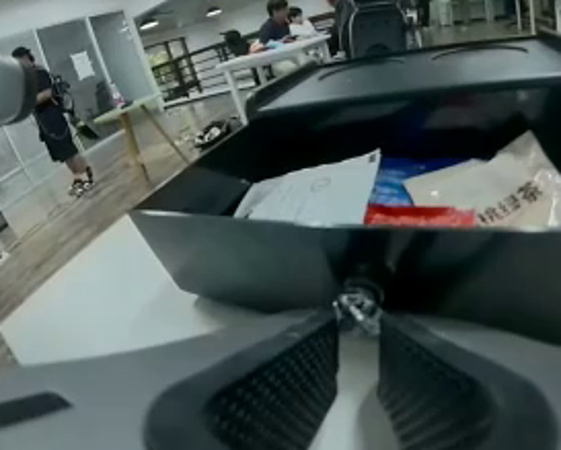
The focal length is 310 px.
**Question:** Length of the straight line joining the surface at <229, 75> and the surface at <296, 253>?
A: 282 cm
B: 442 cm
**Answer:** A: 282 cm

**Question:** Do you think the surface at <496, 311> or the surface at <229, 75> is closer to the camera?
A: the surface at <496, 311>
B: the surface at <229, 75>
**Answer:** A: the surface at <496, 311>

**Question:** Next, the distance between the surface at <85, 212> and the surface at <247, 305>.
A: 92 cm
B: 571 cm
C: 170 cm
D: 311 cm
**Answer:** D: 311 cm

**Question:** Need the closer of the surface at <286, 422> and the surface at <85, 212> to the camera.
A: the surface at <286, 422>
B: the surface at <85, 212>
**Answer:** A: the surface at <286, 422>

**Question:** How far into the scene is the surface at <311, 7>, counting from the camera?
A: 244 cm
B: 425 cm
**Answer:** B: 425 cm

